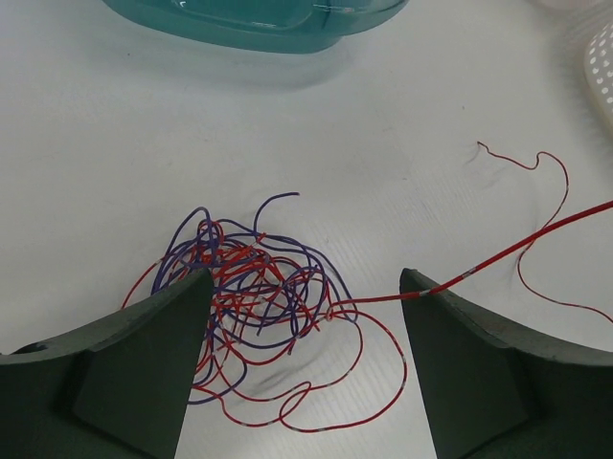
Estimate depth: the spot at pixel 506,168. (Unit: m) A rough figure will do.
Estimated at 0.33 meters.
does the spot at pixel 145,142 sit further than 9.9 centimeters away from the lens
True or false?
true
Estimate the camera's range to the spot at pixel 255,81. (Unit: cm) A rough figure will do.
Roughly 28 centimeters.
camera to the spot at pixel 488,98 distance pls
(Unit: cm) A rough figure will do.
Depth: 35 centimeters.
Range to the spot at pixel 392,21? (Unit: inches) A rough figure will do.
It's 13 inches away.
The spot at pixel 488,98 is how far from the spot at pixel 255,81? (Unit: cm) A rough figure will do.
It comes to 22 centimeters.
